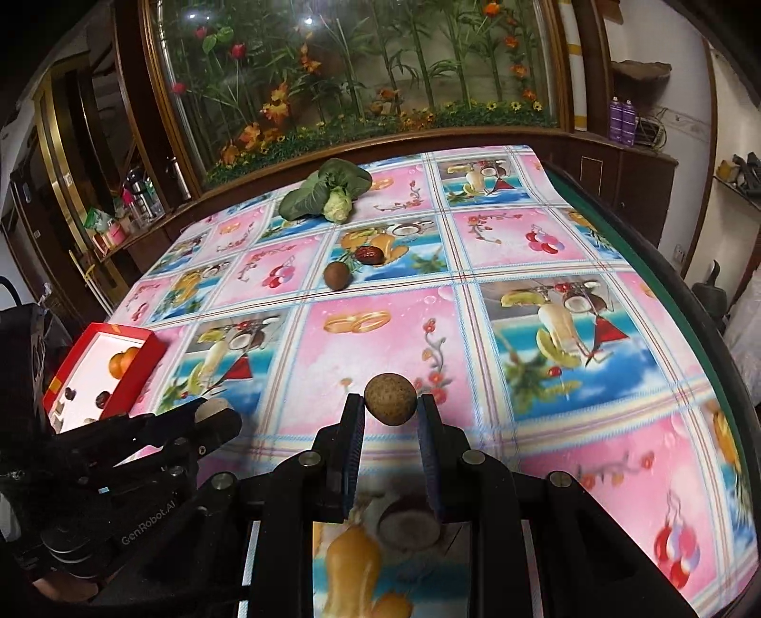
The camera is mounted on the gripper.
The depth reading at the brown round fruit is 11.5 centimetres.
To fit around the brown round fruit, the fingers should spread 2.4 centimetres.
